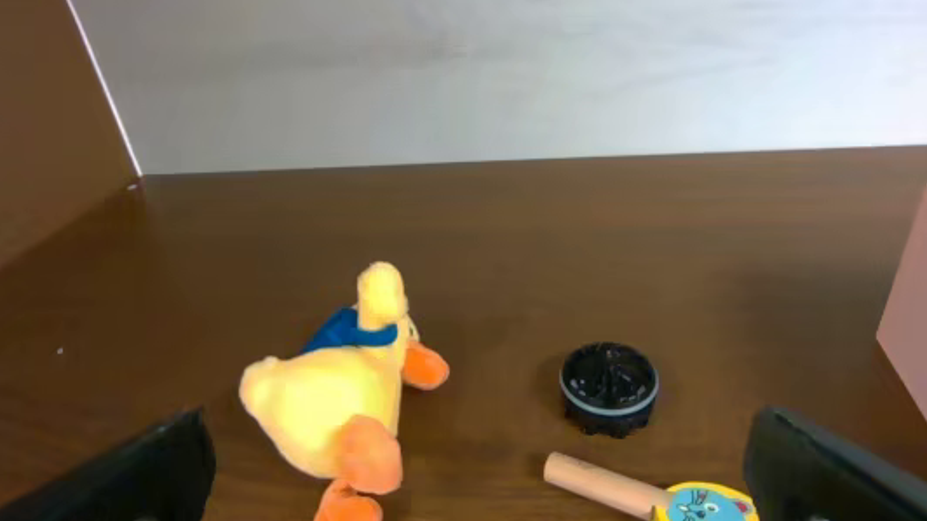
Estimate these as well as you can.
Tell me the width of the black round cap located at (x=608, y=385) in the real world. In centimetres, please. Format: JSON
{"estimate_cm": 5}

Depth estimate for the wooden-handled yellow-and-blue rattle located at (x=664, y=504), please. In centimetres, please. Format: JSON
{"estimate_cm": 24}

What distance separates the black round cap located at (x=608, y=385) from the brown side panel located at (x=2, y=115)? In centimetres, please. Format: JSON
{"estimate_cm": 62}

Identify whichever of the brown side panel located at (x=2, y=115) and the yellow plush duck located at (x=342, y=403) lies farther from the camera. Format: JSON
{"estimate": "brown side panel"}

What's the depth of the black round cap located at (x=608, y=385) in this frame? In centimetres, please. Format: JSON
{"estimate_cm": 30}

